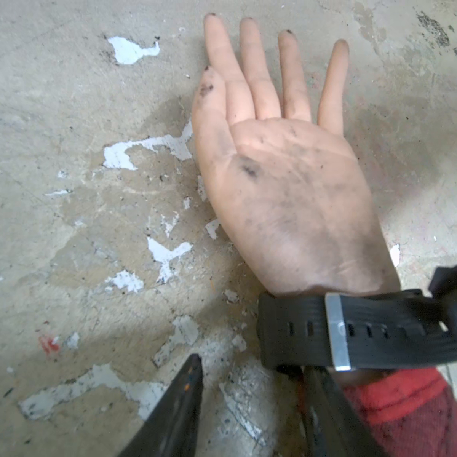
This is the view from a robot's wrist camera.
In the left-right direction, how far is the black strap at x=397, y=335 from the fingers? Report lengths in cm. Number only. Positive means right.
4.8
